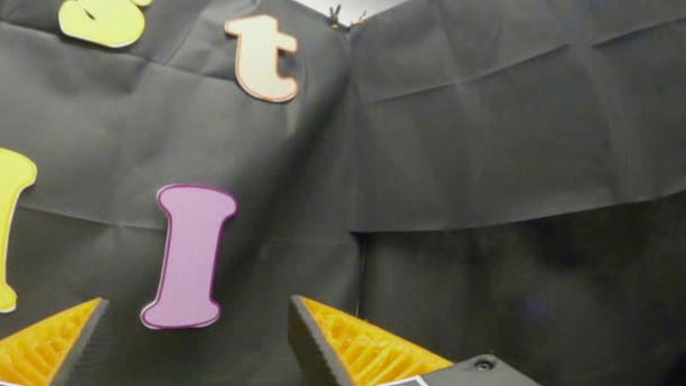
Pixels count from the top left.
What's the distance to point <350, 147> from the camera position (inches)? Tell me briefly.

The estimated depth of point <350, 147> from the camera is 38.2 inches.

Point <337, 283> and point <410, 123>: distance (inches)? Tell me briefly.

A straight line from point <337, 283> to point <410, 123> would be 18.7 inches long.

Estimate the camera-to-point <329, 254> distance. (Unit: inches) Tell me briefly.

The camera is separated from point <329, 254> by 34.5 inches.

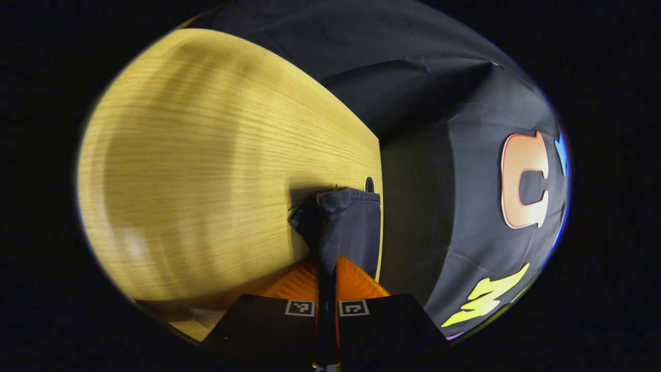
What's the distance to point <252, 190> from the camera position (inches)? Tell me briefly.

The estimated depth of point <252, 190> from the camera is 3.5 inches.

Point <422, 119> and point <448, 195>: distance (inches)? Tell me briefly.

A straight line from point <422, 119> to point <448, 195> would be 8.2 inches long.

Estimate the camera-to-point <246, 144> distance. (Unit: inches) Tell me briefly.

The camera is separated from point <246, 144> by 3.3 inches.

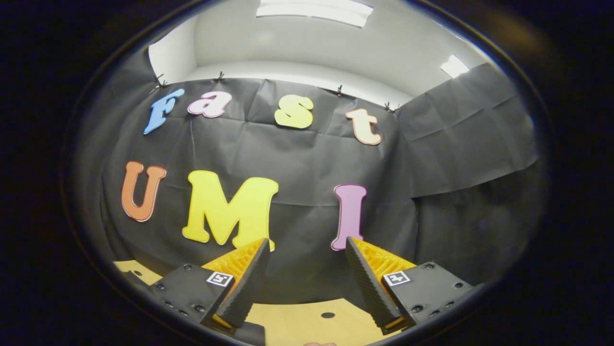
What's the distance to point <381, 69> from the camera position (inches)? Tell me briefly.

The estimated depth of point <381, 69> from the camera is 53.6 inches.

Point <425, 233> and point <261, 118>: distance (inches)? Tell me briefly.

A straight line from point <425, 233> to point <261, 118> would be 43.1 inches long.

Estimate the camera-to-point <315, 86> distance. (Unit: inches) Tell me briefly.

The camera is separated from point <315, 86> by 32.1 inches.

